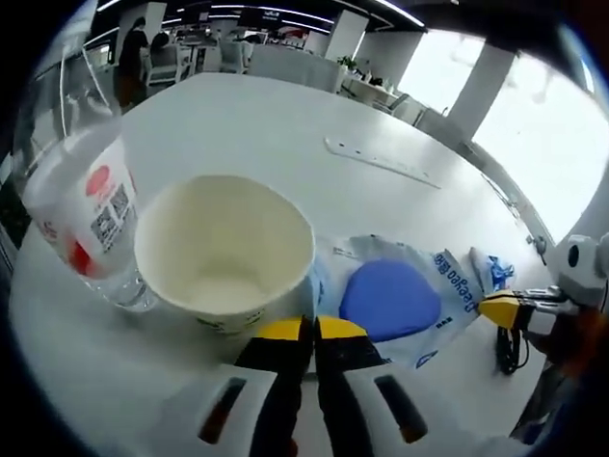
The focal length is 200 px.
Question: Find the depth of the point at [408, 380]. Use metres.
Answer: 0.048 m

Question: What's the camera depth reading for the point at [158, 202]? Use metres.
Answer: 0.075 m

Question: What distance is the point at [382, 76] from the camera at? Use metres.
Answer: 3.775 m

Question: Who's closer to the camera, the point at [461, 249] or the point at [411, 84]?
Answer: the point at [461, 249]

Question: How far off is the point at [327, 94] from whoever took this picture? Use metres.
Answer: 0.707 m

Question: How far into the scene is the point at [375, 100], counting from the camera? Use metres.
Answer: 2.786 m

